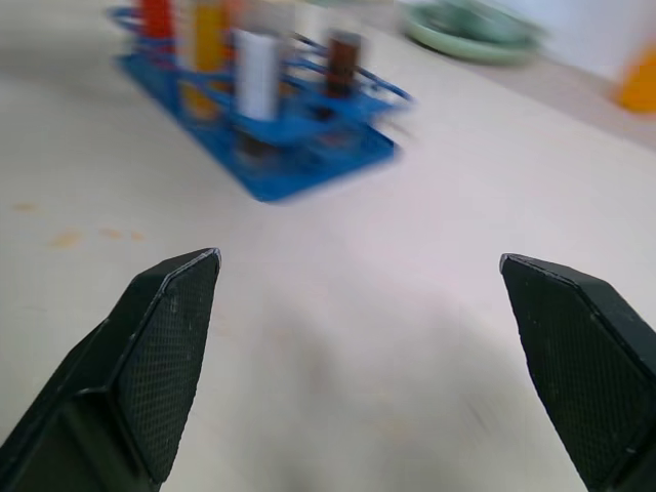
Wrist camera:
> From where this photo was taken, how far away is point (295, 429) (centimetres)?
14.4 centimetres.
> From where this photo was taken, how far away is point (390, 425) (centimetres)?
14.6 centimetres.
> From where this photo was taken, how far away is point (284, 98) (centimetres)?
25.5 centimetres.
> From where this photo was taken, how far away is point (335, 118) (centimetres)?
26.5 centimetres.
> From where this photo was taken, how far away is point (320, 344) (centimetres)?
17.2 centimetres.
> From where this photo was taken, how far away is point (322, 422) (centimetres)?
14.7 centimetres.
